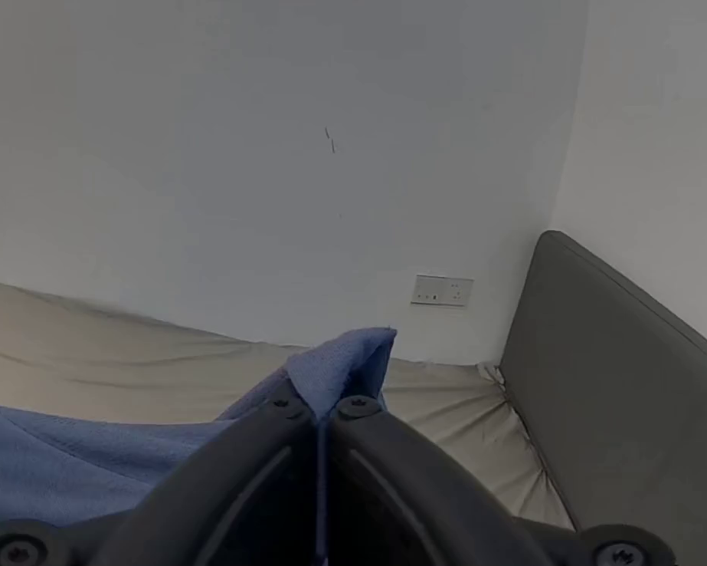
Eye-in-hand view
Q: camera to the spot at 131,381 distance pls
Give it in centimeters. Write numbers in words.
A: one hundred three centimetres
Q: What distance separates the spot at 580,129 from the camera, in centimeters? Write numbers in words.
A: one hundred four centimetres
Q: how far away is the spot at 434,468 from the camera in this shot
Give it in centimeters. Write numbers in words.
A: eight centimetres
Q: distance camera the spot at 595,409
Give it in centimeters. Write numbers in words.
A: eighty-three centimetres
